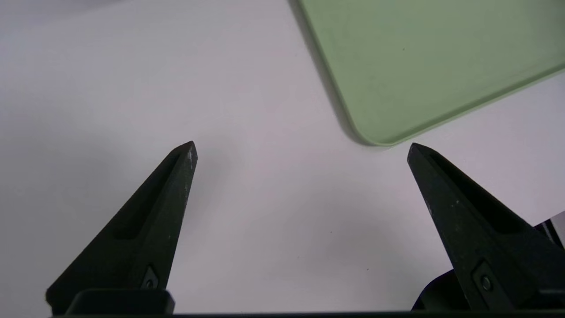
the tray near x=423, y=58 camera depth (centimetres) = 30
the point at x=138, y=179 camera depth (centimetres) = 26
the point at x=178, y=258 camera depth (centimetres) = 26
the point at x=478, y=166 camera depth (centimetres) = 30
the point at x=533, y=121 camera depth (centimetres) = 31
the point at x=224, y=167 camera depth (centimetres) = 27
